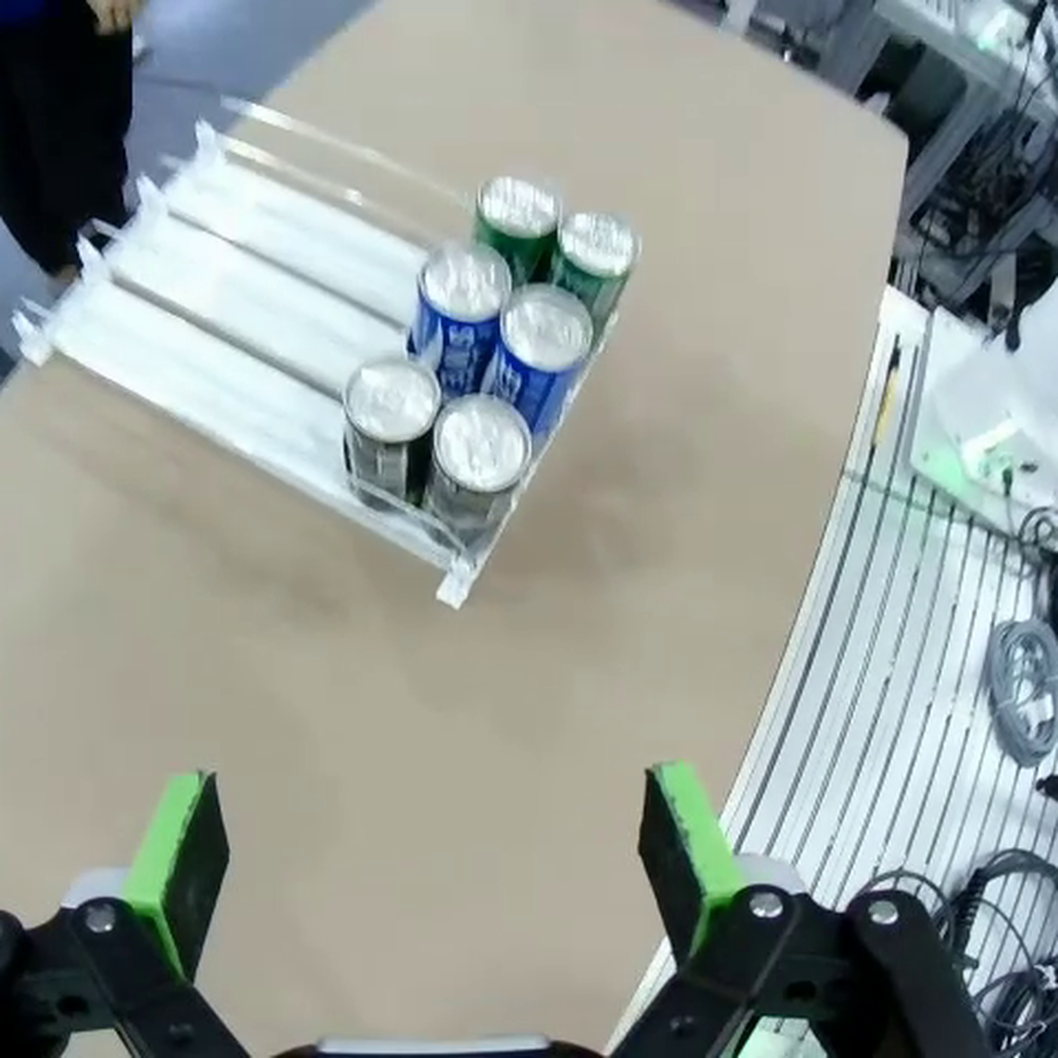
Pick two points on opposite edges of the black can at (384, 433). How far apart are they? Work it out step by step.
True size ≈ 4.5 cm
Edges: (347, 433), (430, 433)
Size in the image = 430 − 347 = 83 px
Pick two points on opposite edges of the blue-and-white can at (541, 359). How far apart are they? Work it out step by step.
True size ≈ 4.7 cm
Edges: (498, 339), (576, 376)
Size in the image = √((576 − 498)² + (376 − 339)²) = 86 px
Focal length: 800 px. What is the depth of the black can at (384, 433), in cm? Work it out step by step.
Distance from the camera = focal length × true size / size in the image = 800 × 4.5 / 83 = 43.4 cm
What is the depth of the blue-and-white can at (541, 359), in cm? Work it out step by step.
Distance from the camera = focal length × true size / size in the image = 800 × 4.7 / 86 = 43.7 cm
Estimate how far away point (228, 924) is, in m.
0.44
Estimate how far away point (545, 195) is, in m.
0.46
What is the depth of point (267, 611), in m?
0.51
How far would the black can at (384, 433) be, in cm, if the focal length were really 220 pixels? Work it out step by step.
Distance from the camera = focal length × true size / size in the image = 220 × 4.5 / 83 = 11.9 cm
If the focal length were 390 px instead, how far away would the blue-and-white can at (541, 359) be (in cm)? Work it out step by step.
Distance from the camera = focal length × true size / size in the image = 390 × 4.7 / 86 = 21.3 cm
